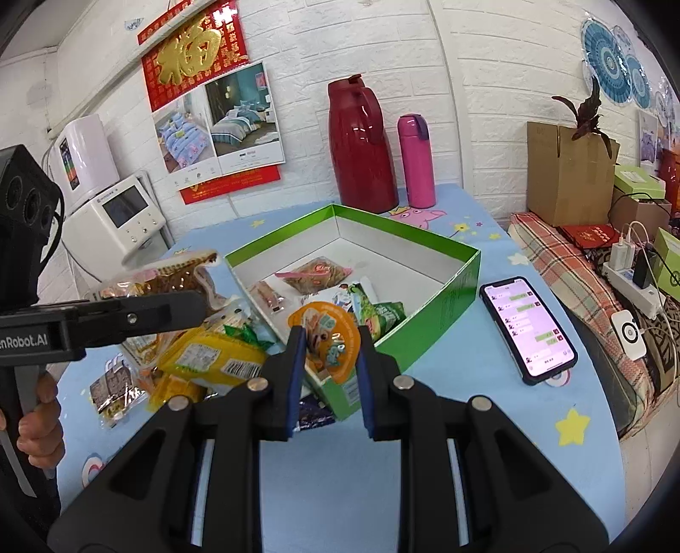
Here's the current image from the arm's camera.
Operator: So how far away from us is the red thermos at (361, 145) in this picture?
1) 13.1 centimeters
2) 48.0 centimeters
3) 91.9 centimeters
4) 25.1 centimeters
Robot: 2)
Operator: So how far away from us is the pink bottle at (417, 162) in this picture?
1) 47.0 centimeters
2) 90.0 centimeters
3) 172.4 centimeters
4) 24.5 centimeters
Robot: 1)
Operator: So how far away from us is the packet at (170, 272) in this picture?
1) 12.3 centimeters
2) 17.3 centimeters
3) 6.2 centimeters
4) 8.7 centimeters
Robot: 1)
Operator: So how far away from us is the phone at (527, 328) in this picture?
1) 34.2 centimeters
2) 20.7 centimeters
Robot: 2)
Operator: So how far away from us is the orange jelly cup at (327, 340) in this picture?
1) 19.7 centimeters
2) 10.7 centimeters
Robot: 2)
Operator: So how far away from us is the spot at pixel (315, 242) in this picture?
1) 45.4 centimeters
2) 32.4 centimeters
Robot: 1)
